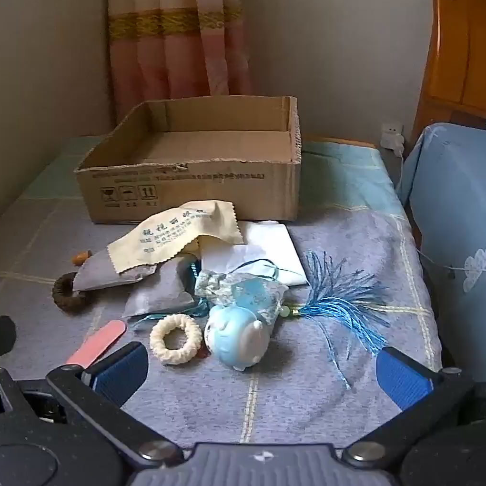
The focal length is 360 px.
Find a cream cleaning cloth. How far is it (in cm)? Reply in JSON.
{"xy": [176, 235], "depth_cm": 33.6}
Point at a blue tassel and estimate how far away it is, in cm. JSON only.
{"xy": [338, 300], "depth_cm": 32.0}
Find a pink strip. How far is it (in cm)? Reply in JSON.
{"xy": [97, 340], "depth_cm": 28.7}
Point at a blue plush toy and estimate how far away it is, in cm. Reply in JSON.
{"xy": [237, 332], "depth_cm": 24.9}
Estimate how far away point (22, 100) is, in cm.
45.2
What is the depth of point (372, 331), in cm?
29.6
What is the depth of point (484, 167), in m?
0.797
